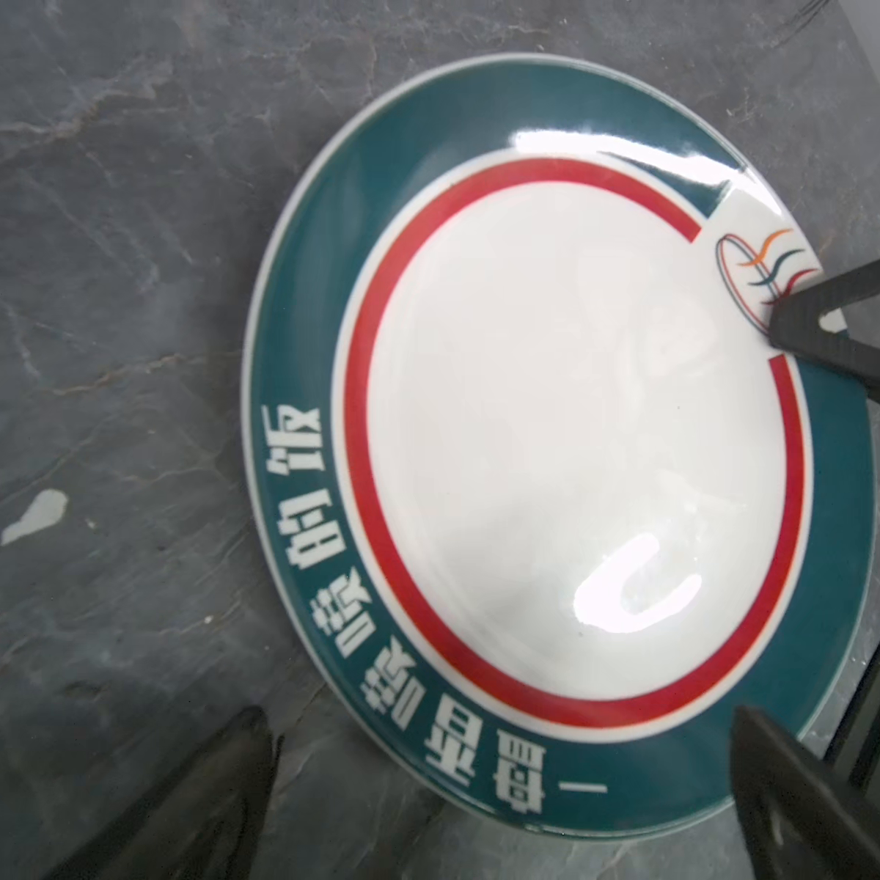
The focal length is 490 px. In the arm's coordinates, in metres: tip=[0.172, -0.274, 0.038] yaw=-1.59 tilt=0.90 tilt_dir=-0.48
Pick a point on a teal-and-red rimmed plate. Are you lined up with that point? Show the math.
Teal-and-red rimmed plate: at (564, 490)
Where the gripper would land, going straight down: (457, 716)
Offset right in the picture ≈ 0.034 m
Offset up in the picture ≈ 0.053 m
Picture right, in the arm's axes = (cos(yaw), sin(yaw)) = (cos(-1.59), sin(-1.59)) = (-0.019, -1.000)
Picture up, in the arm's axes = (-sin(yaw), cos(yaw)) = (1.000, -0.019)
Move = offset right * picture right + offset up * picture up = 0.034 * (-0.019, -1.000) + 0.053 * (1.000, -0.019) = (0.052, -0.035) m
Goal = tip + move = (0.172, -0.274) + (0.052, -0.035) = (0.224, -0.309) m
Length of the move = sqrt(0.052^2 + (-0.035)^2) = 0.063 m
Lined up (within 0.02 m)? 0.063 >= 0.02, so no
